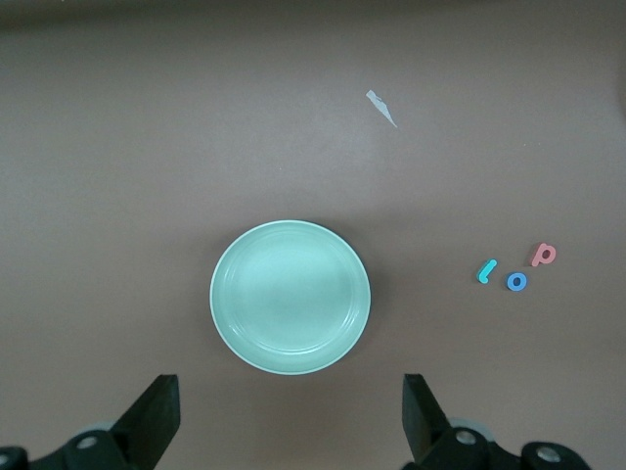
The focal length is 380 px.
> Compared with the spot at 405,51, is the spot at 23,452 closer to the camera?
yes
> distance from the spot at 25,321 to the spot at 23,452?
50.5 cm
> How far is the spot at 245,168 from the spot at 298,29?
17.4 cm
